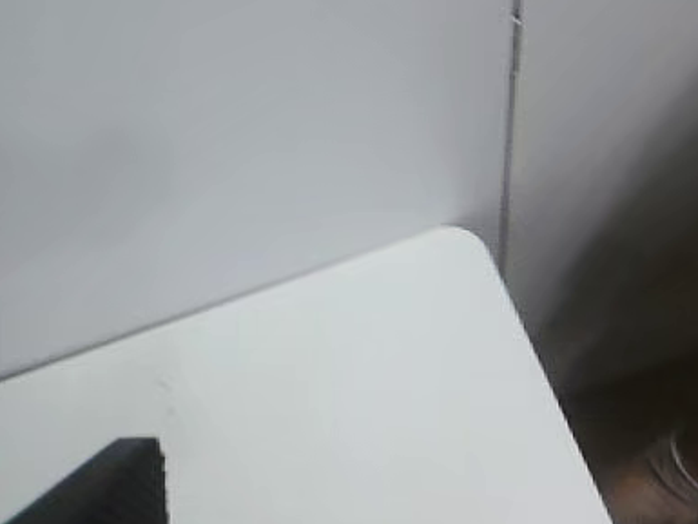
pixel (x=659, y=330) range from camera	102.6 cm
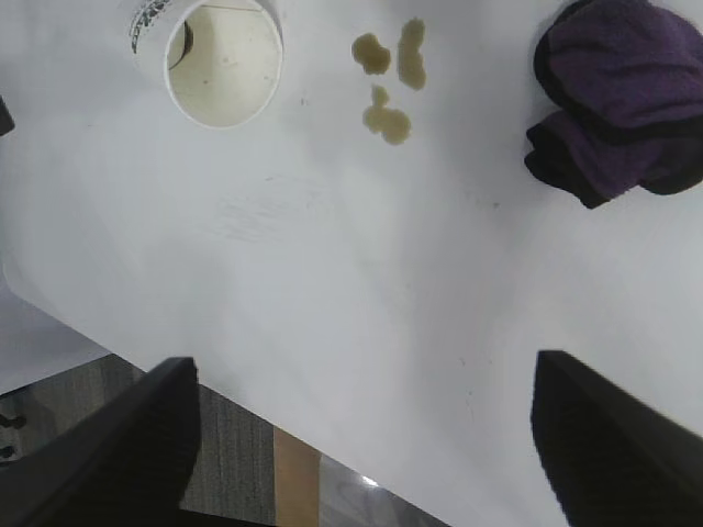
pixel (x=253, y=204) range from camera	44.1 cm
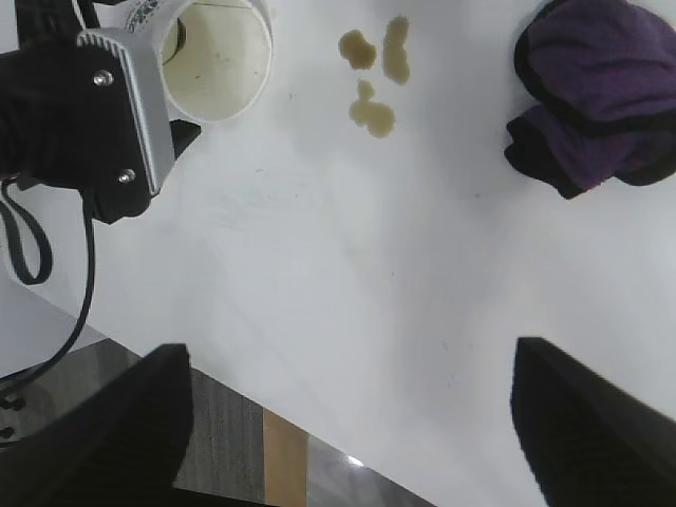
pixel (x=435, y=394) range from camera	36.6 cm
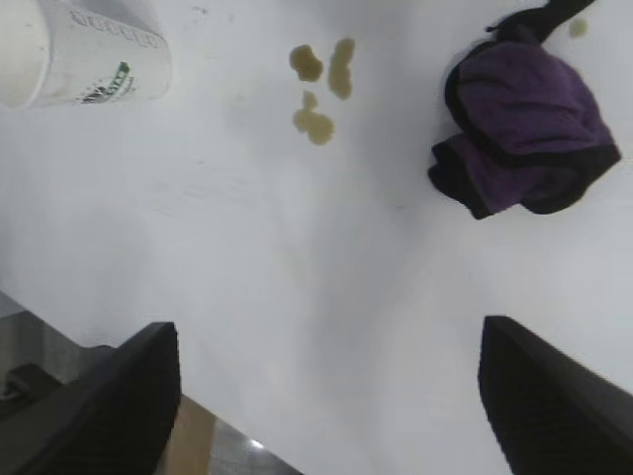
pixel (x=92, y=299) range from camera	51.8 cm
